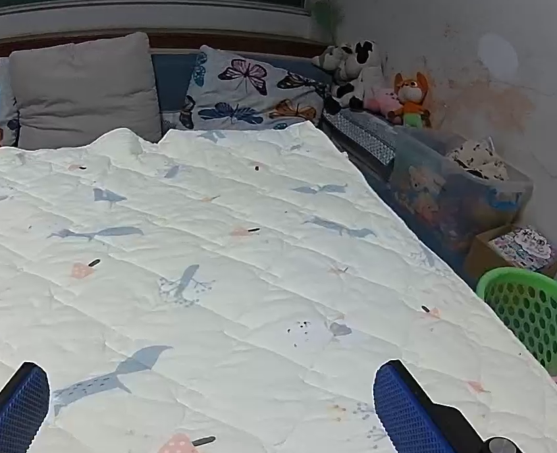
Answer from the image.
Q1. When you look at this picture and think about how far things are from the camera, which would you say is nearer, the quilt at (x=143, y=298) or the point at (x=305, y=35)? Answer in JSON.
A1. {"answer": "quilt at (x=143, y=298)"}

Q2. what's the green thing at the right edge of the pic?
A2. It's a green plastic basket with holes in its side.

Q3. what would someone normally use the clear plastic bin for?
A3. It's for storing things like toys or clothes.

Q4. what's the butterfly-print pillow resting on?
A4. on the bed

